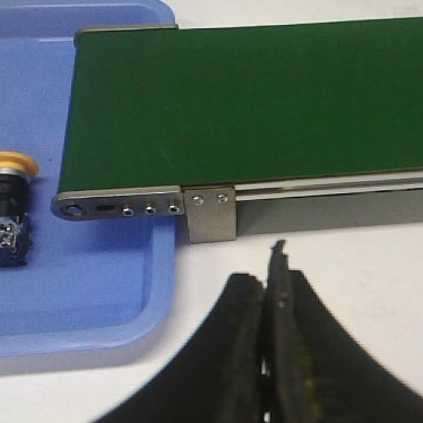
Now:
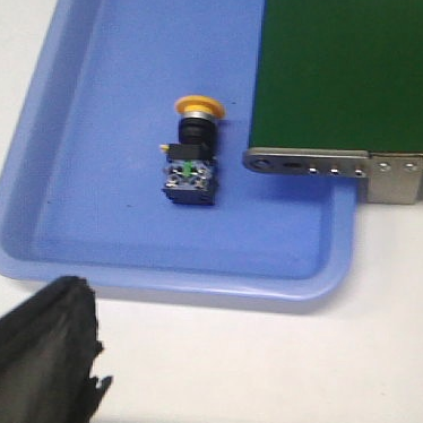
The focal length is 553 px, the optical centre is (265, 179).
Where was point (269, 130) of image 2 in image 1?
[80, 175]
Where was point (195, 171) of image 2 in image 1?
[1, 228]
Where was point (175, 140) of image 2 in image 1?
out of view
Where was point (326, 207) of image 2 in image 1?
[148, 252]
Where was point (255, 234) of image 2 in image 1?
[73, 289]
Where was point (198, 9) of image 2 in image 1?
[10, 73]
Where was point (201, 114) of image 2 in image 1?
[11, 170]
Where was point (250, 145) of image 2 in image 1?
[59, 190]
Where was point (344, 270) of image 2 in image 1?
[165, 310]
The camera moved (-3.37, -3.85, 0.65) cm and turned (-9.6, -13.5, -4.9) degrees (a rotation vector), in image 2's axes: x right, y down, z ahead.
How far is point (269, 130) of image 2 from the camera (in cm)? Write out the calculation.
In image 1: (80, 175)
Lens distortion: small
Corrected for the turn = (80, 175) rotated by (9.6, 13.5, 4.9) degrees = (220, 74)
Shift in y = 74 - 130 = -56 px
Pixels from centre = 74 - 179 = -105 px
Depth = (focal length * move down - pixels from centre * move ahead) / shift = (553 * (-3.85) - (-105) * 0.65) / (-56) = (-2129.05 - (-68.25)) / (-56) = -2060.8 / (-56) = 36.8 cm
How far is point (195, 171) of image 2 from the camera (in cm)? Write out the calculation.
In image 1: (1, 228)
Lens distortion: small
Corrected for the turn = (1, 228) rotated by (9.6, 13.5, 4.9) degrees = (148, 119)
Shift in y = 119 - 171 = -52 px
Pixels from centre = 119 - 179 = -60 px
Depth = (focal length * move down - pixels from centre * move ahead) / shift = (553 * (-3.85) - (-60) * 0.65) / (-52) = (-2129.05 - (-39)) / (-52) = -2090.05 / (-52) = 40.2 cm
